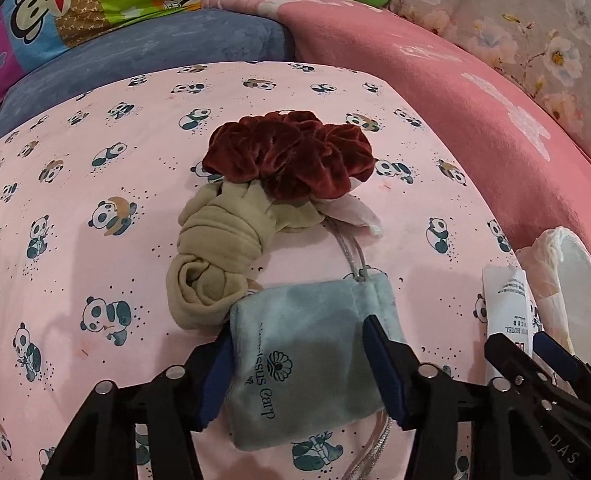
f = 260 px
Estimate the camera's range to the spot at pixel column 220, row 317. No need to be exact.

Roughly 10 cm

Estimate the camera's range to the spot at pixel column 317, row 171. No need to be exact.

Roughly 10 cm

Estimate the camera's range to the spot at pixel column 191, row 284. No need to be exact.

Roughly 10 cm

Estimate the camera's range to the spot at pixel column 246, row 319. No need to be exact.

Roughly 10 cm

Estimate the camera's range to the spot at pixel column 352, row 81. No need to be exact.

Roughly 29 cm

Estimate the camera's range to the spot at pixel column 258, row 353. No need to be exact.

Roughly 11 cm

